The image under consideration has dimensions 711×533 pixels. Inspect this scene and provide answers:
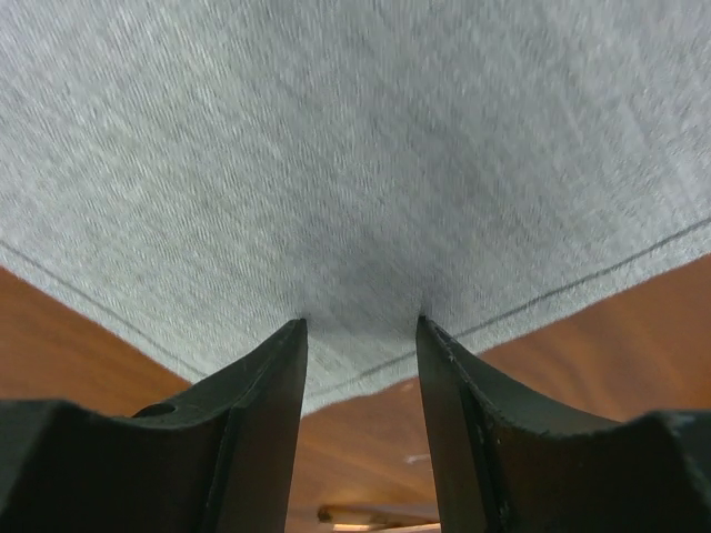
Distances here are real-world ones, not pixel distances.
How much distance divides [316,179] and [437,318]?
64 millimetres

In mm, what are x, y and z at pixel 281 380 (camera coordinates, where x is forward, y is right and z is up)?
(105, -20, -26)

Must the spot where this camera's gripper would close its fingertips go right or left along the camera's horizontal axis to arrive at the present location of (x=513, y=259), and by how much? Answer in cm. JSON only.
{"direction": "right", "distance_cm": 4.6}

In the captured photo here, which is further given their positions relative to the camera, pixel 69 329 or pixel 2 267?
pixel 69 329

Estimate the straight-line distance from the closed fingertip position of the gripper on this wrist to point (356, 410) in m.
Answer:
0.061

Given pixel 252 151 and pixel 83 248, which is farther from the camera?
pixel 83 248

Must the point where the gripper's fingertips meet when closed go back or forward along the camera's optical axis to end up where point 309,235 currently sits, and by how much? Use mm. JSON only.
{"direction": "back", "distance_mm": 21}

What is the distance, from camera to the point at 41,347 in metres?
0.179

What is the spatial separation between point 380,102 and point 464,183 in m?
0.030

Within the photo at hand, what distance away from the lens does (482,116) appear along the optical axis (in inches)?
3.96

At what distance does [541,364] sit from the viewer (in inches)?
6.40

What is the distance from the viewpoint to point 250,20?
0.297 ft

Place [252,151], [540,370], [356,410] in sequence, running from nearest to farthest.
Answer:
[252,151] → [540,370] → [356,410]

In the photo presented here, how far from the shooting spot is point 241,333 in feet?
0.533

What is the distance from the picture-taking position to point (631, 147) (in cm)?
10.4

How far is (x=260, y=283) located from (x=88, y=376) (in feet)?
0.359

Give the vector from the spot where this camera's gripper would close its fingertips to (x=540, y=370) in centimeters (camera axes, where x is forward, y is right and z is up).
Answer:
(1.5, 6.8, -1.9)

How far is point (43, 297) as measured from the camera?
157 millimetres

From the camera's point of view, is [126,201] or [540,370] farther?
[540,370]

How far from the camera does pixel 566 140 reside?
10.4cm

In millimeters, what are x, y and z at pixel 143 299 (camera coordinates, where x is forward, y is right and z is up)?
(154, -78, -9)

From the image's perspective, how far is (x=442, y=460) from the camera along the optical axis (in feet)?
0.339

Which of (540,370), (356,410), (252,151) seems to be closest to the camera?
(252,151)

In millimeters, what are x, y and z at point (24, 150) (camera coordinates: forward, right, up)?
(116, -92, 33)

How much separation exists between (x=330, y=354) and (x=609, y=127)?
11.6cm

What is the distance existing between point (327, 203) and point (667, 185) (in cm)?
8.8

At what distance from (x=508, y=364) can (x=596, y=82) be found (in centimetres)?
10.3
